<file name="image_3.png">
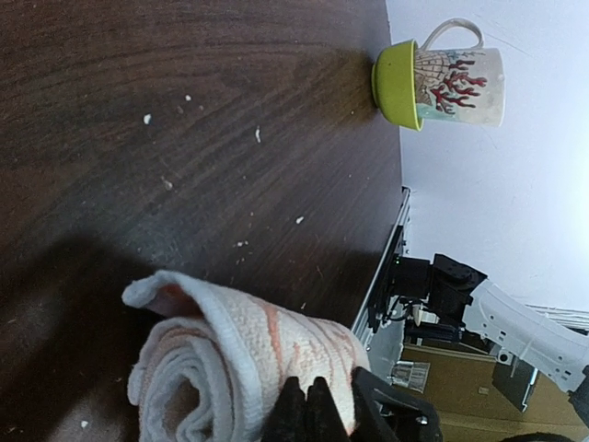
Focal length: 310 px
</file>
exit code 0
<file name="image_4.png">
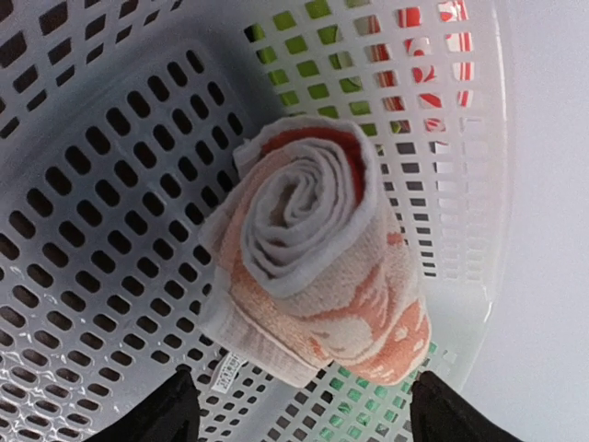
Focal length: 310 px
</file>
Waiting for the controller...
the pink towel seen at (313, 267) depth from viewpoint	8.9 centimetres.
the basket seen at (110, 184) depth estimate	9.2 centimetres.
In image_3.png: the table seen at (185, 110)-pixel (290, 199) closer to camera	The table seen at (185, 110).
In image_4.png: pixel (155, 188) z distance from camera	10.5 centimetres.
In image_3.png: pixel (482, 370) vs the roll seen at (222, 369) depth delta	221.1 centimetres.
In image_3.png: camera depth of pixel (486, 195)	54.1 centimetres.
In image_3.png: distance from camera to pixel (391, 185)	46.1 centimetres.
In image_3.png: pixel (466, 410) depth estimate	216.2 centimetres.
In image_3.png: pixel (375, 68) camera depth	31.2 centimetres.
